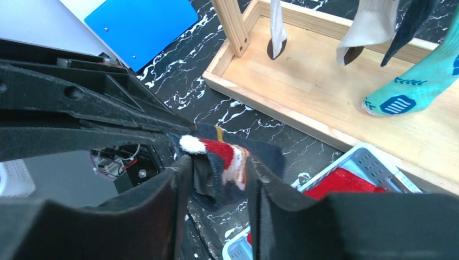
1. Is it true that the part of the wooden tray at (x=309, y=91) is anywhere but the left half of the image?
Yes.
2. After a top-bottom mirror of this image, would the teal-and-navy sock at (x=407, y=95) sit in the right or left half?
Right.
